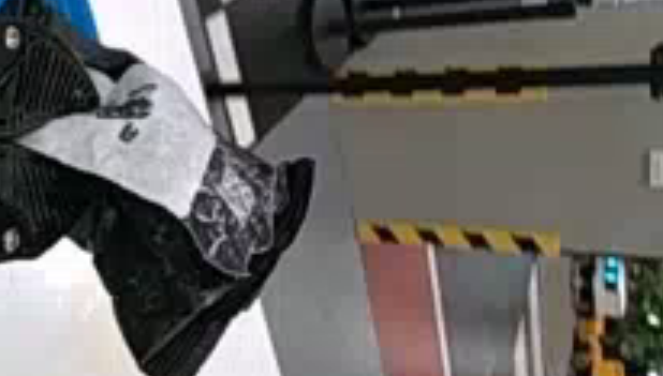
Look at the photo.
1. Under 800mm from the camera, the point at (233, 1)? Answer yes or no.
no
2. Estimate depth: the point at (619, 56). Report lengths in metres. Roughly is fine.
Estimated at 2.32m.
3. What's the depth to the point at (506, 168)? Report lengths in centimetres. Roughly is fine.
Around 252cm.
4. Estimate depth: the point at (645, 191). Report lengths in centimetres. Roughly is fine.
It's roughly 237cm from the lens.
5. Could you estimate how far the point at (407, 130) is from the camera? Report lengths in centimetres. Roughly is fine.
Maybe 259cm.
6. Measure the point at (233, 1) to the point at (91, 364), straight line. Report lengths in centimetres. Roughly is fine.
168cm
